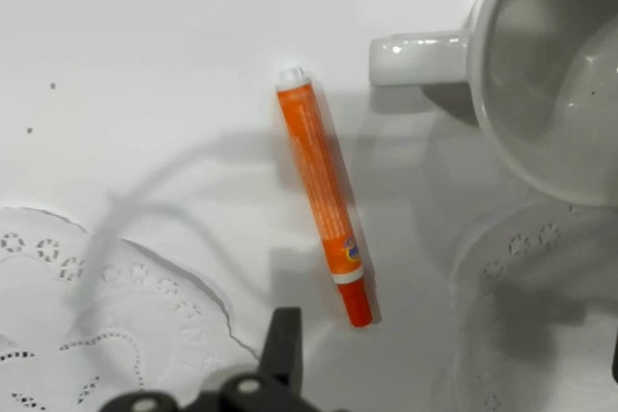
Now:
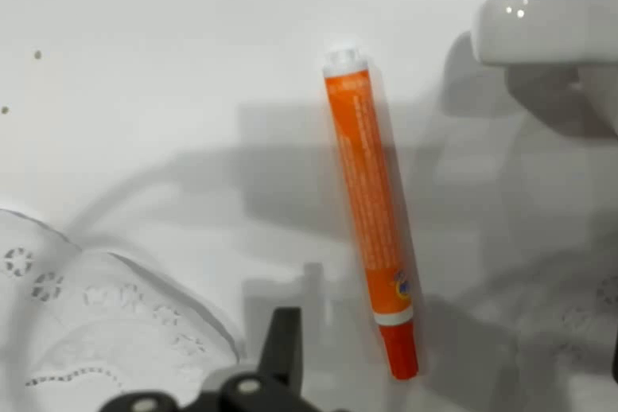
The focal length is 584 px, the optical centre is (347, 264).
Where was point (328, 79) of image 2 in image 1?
[279, 93]
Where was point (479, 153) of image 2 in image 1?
[403, 142]
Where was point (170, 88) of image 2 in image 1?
[158, 106]
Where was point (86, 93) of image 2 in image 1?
[92, 114]
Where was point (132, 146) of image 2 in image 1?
[131, 153]
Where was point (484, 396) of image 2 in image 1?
[428, 337]
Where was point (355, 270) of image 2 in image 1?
[313, 240]
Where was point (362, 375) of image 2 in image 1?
[328, 325]
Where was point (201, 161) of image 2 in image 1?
[186, 161]
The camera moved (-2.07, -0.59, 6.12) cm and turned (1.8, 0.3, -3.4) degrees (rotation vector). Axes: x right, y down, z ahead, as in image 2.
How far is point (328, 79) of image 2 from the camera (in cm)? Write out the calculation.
In image 1: (279, 93)
Lens distortion: small
Corrected for the turn = (279, 93) rotated by (-1.8, -0.3, 3.4) degrees = (286, 109)
Parallax in x = 286 - 328 = -42 px
Pixels from centre = 286 - 347 = -61 px
Depth = (focal length * move right - pixels from centre * move ahead) / parallax = (584 * (-2.07) - (-61) * 6.12) / (-42) = (-1208.88 - (-373.32)) / (-42) = -835.56 / (-42) = 19.9 cm
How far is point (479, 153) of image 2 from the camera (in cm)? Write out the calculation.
In image 1: (403, 142)
Lens distortion: small
Corrected for the turn = (403, 142) rotated by (-1.8, -0.3, 3.4) degrees = (406, 164)
Parallax in x = 406 - 479 = -73 px
Pixels from centre = 406 - 347 = 59 px
Depth = (focal length * move right - pixels from centre * move ahead) / parallax = (584 * (-2.07) - 59 * 6.12) / (-73) = (-1208.88 - 361.08) / (-73) = -1569.96 / (-73) = 21.5 cm
